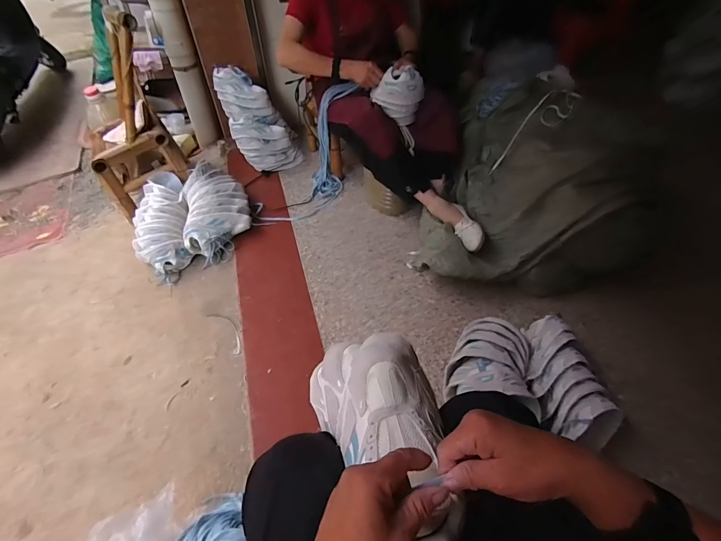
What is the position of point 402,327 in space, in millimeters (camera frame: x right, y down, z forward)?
(125, 170, 1072)

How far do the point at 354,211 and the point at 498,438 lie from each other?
116.6 centimetres

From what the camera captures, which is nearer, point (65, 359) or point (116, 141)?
point (65, 359)

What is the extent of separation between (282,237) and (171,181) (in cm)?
55.7

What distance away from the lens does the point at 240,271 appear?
3.967 feet

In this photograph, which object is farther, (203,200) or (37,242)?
(37,242)

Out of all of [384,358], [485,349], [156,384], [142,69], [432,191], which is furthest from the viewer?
[142,69]

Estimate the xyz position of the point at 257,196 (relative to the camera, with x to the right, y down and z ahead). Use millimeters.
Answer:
(-424, -304, 1487)

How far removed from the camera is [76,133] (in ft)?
6.059

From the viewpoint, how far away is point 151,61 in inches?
65.36

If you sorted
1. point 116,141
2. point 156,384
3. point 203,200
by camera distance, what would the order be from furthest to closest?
point 116,141 > point 203,200 > point 156,384

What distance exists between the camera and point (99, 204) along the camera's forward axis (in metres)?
1.591

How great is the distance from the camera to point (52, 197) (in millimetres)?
1617

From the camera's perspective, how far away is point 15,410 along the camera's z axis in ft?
3.311

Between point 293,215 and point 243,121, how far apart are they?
0.436 metres

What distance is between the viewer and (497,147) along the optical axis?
117.4 cm

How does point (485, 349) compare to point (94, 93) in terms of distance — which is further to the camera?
point (94, 93)

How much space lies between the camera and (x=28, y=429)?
96.5 centimetres

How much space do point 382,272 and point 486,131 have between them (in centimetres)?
57.6

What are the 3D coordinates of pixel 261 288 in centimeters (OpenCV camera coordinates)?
(-31.8, 5.7, 115.9)

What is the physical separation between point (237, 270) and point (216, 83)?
84.8 centimetres

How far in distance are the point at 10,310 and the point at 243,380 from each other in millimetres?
1067

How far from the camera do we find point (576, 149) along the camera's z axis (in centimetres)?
108.9
